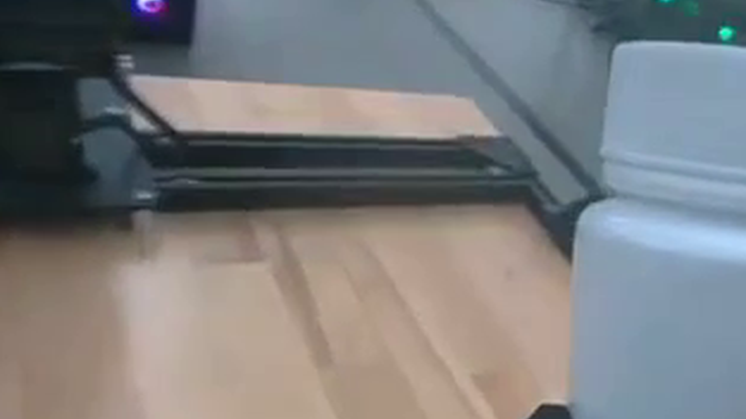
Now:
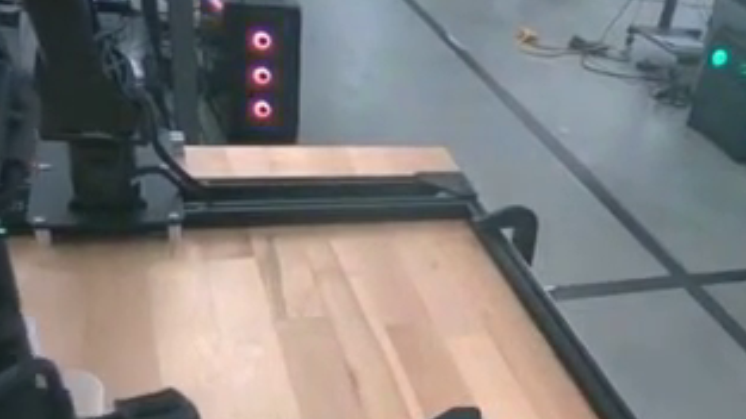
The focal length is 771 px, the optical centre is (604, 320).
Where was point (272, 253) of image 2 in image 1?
[290, 255]
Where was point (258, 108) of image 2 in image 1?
[145, 1]
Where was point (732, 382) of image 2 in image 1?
hidden
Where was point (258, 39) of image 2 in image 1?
out of view
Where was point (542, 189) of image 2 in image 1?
hidden
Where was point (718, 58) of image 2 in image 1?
out of view
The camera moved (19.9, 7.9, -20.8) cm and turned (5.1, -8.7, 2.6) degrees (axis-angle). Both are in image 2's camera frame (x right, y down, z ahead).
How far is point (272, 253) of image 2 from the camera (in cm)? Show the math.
Match in image 1: (290, 255)
Lens distortion: small
With the camera's turn undone = (290, 255) rotated by (-5.1, 8.7, -2.6) degrees = (419, 336)
Shift in x = 419 - 272 = 147 px
Pixels from centre = 419 - 604 = -185 px
Depth = (focal length * move right - pixels from centre * move ahead) / shift = (771 * 19.9 - (-185) * (-20.8)) / 147 = (15342.9 - 3848) / 147 = 11494.9 / 147 = 78.2 cm
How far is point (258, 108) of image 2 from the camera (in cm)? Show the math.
Match in image 1: (145, 1)
Lens distortion: small
With the camera's turn undone = (145, 1) rotated by (-5.1, 8.7, -2.6) degrees = (291, 115)
Shift in x = 291 - 258 = 33 px
Pixels from centre = 291 - 604 = -313 px
Depth = (focal length * move right - pixels from centre * move ahead) / shift = (771 * 19.9 - (-313) * (-20.8)) / 33 = (15342.9 - 6510.4) / 33 = 8832.5 / 33 = 267.7 cm
